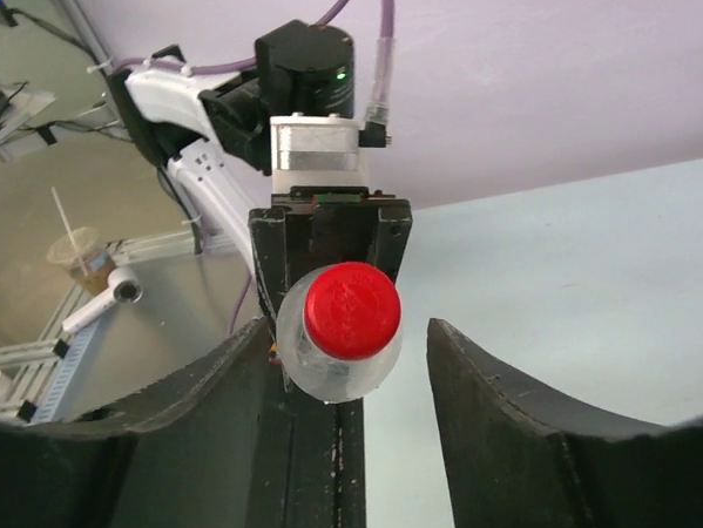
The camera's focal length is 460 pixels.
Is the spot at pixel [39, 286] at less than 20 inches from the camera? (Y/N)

N

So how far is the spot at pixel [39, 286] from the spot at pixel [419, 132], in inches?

About 37.8 inches

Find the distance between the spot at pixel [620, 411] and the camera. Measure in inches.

About 20.9 inches

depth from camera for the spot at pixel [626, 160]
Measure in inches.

About 34.4 inches

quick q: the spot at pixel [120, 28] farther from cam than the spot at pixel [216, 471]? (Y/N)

Y

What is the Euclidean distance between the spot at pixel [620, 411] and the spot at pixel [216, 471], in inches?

About 22.6 inches

